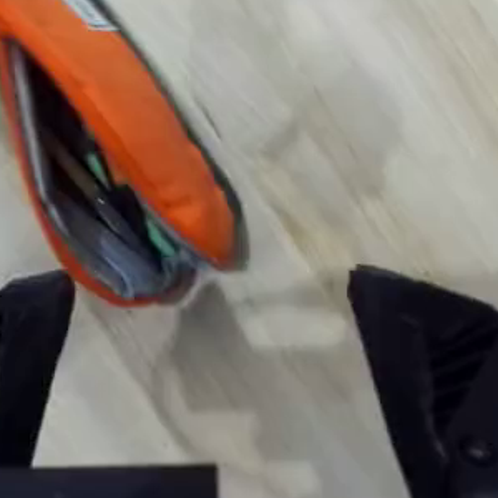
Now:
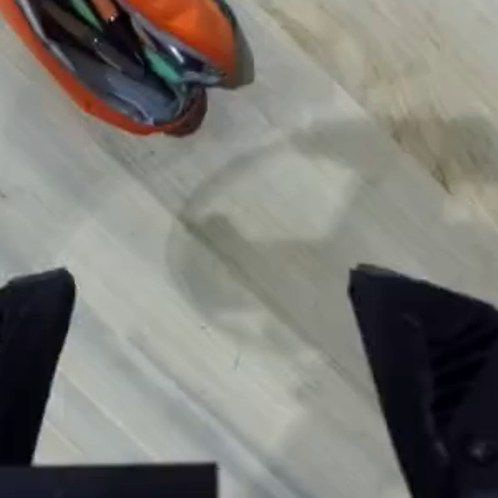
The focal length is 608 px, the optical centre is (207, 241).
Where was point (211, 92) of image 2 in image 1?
[201, 271]
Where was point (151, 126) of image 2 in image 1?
[130, 300]
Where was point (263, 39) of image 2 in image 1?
[263, 232]
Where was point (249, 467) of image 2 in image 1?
out of view
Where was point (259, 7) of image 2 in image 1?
[266, 202]
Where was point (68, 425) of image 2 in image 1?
out of view
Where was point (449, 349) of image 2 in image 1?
on the gripper
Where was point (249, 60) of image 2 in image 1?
[246, 249]
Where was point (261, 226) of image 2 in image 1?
[223, 416]
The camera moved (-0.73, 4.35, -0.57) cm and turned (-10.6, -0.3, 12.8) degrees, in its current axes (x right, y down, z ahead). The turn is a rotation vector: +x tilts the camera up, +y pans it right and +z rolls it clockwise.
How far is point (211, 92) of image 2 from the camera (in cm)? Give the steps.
Match in image 1: (201, 271)
Lens distortion: small
Corrected for the turn = (201, 271) rotated by (10.6, 0.3, -12.8) degrees = (198, 159)
Parallax in y = 159 − 92 = 67 px
Pixels from centre = 159 − 241 = -82 px
Depth = (focal length × move down − pixels from centre × move ahead) ÷ parallax = (608 × 4.35 − (-82) × (-0.57)) ÷ 67 = (2644.8 − 46.74) ÷ 67 = 2598.06 ÷ 67 = 38.8 cm
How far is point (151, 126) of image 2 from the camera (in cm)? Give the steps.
Match in image 1: (130, 300)
Lens distortion: small
Corrected for the turn = (130, 300) rotated by (10.6, 0.3, -12.8) degrees = (136, 203)
Parallax in y = 203 − 126 = 77 px
Pixels from centre = 203 − 241 = -38 px
Depth = (focal length × move down − pixels from centre × move ahead) ÷ parallax = (608 × 4.35 − (-38) × (-0.57)) ÷ 77 = (2644.8 − 21.66) ÷ 77 = 2623.14 ÷ 77 = 34.1 cm
